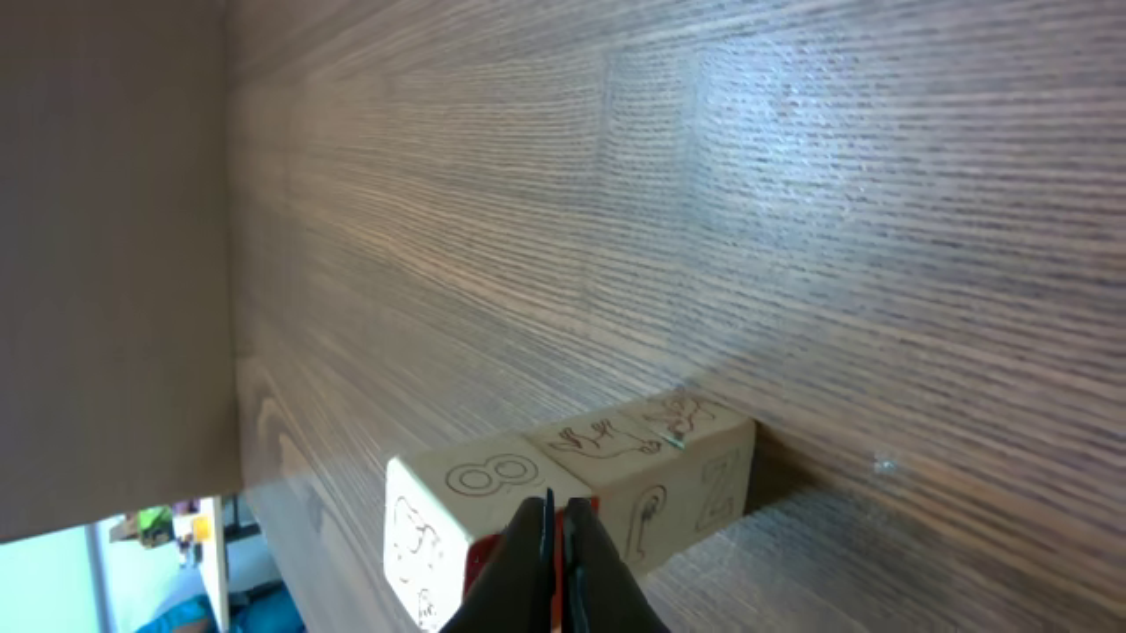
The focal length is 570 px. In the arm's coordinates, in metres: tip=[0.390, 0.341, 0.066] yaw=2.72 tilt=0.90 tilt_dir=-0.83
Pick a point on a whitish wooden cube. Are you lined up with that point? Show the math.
Whitish wooden cube: pixel (460, 486)
Where the gripper would land if lowered straight down: (788, 431)
Error right in the picture ≈ -0.021 m
Error up in the picture ≈ 0.002 m
Picture right, in the arm's axes = (cos(yaw), sin(yaw)) = (cos(2.72), sin(2.72)) = (-0.912, 0.409)
Picture up, in the arm's axes = (-sin(yaw), cos(yaw)) = (-0.409, -0.912)
Move = error right · picture right + error up · picture up = -0.021 · (-0.912, 0.409) + 0.002 · (-0.409, -0.912) = (0.018, -0.010) m
New position = tip + move = (0.390, 0.341) + (0.018, -0.010) = (0.408, 0.331) m
Distance to move = √(0.018² + (-0.010)²) = 0.021 m
Lined up (within 0.02 m)? 0.021 ≥ 0.02, so no
